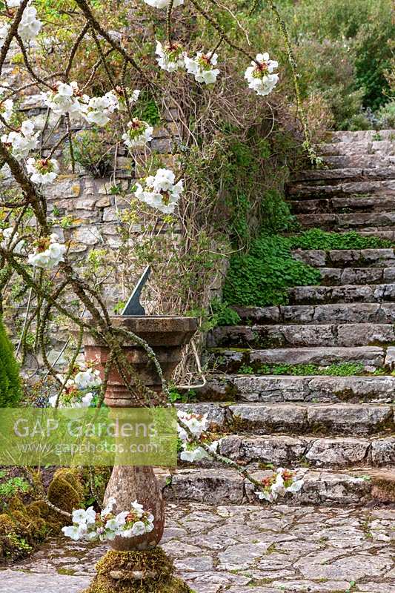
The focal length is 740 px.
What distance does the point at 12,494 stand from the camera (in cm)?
399

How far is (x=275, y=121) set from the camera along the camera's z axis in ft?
21.6

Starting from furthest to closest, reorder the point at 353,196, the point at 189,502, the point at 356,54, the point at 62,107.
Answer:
the point at 356,54, the point at 353,196, the point at 189,502, the point at 62,107

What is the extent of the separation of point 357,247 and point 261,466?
9.29 feet

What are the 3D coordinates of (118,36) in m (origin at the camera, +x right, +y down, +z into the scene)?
(-0.61, -2.02, 5.73)

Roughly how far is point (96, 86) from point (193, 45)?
2.80 ft

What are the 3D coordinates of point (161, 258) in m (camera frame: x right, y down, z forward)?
(-0.27, -0.28, 5.40)

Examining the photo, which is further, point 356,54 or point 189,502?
point 356,54

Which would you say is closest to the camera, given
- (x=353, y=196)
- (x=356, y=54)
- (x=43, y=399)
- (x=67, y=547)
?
(x=67, y=547)

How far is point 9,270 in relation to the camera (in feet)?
6.94

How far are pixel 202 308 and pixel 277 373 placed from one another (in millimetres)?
733

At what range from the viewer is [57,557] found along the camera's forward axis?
3.59 meters

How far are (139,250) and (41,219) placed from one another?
356cm

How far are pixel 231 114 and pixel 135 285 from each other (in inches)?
58.6

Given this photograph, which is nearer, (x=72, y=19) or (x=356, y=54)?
(x=72, y=19)

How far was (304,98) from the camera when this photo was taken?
27.6 ft

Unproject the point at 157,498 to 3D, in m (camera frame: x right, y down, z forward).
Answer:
(-0.16, 0.79, 2.87)

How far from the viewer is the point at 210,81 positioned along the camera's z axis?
91.8 inches

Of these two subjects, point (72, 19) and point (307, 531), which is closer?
point (307, 531)

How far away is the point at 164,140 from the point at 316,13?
352 inches

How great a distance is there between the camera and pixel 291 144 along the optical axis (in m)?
6.94

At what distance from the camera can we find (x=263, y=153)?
6.25m

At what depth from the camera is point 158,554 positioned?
110 inches
